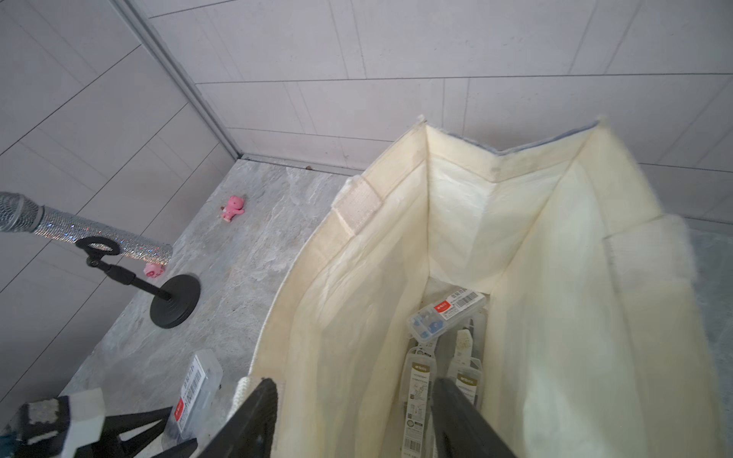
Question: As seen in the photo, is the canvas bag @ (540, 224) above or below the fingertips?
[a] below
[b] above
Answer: [b] above

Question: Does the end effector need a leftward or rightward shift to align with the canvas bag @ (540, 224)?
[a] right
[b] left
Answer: [a] right

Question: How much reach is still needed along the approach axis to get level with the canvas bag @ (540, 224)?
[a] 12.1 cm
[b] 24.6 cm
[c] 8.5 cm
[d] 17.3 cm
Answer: [d] 17.3 cm

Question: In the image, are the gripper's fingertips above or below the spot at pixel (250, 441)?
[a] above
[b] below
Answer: [a] above

